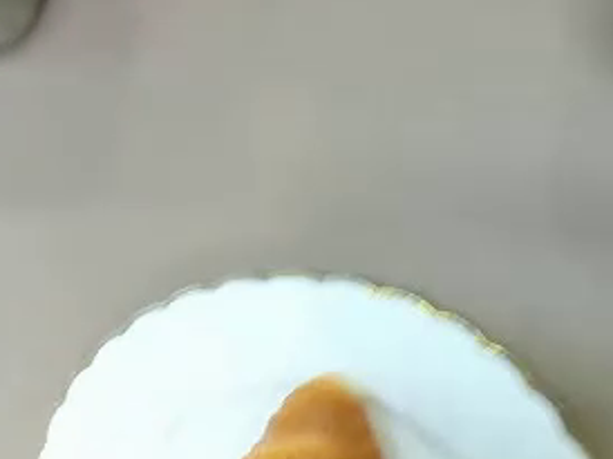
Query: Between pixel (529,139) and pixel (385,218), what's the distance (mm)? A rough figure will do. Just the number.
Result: 55
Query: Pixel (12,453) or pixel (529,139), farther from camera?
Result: pixel (12,453)
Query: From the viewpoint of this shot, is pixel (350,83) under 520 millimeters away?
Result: Yes
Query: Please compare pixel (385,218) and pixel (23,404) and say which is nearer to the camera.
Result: pixel (385,218)
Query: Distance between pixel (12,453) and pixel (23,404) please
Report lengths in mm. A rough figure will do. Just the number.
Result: 23
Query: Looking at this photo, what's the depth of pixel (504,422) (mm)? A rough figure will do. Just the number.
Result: 243
